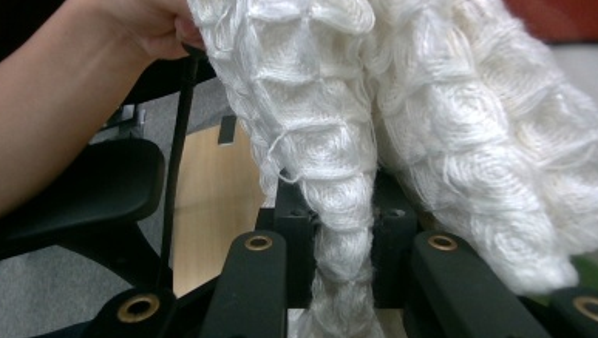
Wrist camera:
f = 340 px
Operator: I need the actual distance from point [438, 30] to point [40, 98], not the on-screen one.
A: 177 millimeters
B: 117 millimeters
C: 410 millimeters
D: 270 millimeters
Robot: D
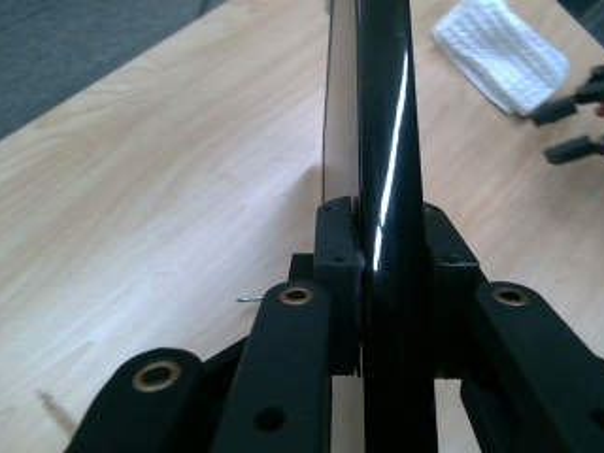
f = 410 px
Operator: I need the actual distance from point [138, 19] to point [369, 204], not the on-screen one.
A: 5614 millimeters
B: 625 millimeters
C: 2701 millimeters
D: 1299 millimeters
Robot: D
